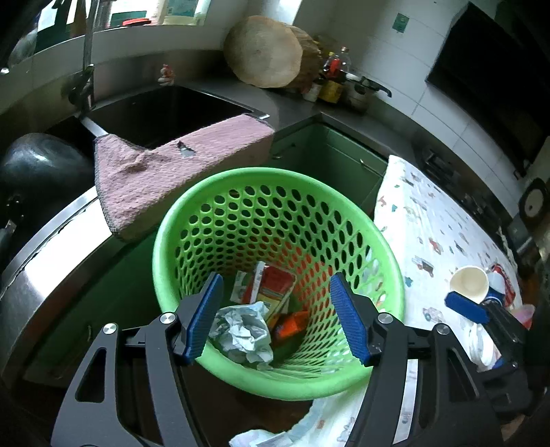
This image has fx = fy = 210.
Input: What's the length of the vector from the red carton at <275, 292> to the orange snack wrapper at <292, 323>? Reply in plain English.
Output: Approximately 66 mm.
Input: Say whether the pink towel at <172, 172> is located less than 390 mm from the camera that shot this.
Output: Yes.
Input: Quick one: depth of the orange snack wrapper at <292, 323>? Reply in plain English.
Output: Maybe 316 mm.
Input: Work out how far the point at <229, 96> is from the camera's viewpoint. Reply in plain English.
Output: Approximately 550 mm.
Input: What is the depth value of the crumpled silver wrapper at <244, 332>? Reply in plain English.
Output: Maybe 229 mm.
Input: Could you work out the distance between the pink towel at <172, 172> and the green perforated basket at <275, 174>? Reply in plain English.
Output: approx 145 mm
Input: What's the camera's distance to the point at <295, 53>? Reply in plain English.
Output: 553 mm or so.
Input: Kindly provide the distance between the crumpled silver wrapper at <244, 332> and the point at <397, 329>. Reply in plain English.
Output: Estimated: 206 mm.
